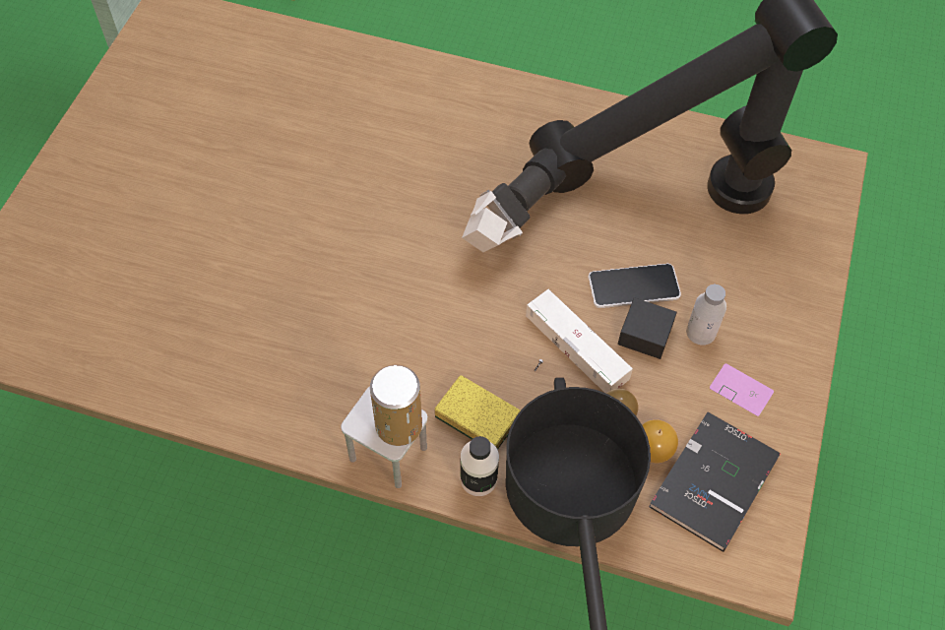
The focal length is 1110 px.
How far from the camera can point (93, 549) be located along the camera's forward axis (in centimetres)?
238.7

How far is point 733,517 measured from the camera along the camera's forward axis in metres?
1.591

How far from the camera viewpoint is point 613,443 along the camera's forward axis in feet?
5.453

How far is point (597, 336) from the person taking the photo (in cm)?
172.3

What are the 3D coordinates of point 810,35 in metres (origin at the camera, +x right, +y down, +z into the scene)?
(0.474, -0.391, 1.552)

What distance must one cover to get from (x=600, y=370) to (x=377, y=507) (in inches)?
36.29

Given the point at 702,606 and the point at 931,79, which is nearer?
the point at 702,606

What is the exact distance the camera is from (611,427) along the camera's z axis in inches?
64.53

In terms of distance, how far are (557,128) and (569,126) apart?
25mm

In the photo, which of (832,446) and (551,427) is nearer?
(551,427)

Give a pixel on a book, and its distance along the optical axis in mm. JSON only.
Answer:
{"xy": [715, 481], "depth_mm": 1619}

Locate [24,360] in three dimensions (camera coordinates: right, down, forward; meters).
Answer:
(-0.700, 0.071, 1.729)

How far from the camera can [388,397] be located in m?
1.445

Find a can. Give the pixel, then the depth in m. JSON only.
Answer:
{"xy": [397, 405], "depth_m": 1.440}

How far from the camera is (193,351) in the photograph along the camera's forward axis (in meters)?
1.741

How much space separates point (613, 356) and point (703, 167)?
446mm

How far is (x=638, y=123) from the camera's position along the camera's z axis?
5.775ft

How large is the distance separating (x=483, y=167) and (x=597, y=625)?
0.866 metres

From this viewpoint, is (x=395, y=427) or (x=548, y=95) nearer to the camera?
(x=395, y=427)
